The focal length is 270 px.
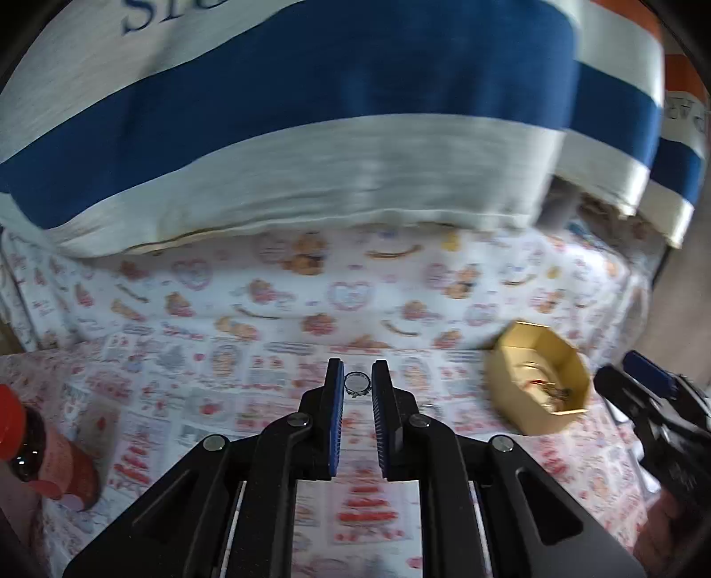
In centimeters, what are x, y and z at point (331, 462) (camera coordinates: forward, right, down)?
(6.6, -0.6, 4.6)

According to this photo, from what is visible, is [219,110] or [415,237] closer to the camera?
[219,110]

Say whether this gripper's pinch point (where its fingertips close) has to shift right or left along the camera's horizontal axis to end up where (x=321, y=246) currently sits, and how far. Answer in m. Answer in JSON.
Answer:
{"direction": "left", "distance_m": 0.023}

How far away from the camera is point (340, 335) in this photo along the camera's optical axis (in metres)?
0.25

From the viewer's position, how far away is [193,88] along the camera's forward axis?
0.09 m

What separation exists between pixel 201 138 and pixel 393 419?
139mm

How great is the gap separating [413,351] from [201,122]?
0.25 meters

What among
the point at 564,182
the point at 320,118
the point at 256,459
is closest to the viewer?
the point at 256,459

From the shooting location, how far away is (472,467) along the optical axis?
61 millimetres

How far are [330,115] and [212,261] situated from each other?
153mm

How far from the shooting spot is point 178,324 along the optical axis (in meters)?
0.23

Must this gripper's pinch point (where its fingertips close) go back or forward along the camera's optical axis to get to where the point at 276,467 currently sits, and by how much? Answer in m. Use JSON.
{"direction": "back", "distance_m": 0.075}

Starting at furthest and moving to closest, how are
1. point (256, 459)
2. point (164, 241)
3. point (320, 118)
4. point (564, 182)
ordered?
point (564, 182)
point (164, 241)
point (320, 118)
point (256, 459)

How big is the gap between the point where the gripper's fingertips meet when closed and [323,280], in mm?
96

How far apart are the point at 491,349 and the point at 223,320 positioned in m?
0.28

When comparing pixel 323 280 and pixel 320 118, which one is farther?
pixel 323 280

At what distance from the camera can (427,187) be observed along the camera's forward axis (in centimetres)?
9.5

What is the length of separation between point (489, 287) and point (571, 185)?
0.443ft

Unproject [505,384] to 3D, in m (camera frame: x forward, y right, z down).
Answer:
(0.211, 0.137, 0.079)

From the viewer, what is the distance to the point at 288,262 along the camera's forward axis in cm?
19.7

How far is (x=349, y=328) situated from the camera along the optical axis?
248 millimetres

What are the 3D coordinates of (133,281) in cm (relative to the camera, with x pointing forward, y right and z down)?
(19.1, -20.3, -1.4)

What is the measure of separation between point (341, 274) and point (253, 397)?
0.12 meters

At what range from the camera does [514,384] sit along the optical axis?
19.8 centimetres

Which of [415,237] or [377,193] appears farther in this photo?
[415,237]

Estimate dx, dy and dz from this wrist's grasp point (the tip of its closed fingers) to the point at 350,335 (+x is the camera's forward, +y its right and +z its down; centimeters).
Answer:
(12.4, -0.2, 0.2)

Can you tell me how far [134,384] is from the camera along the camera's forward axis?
0.18m
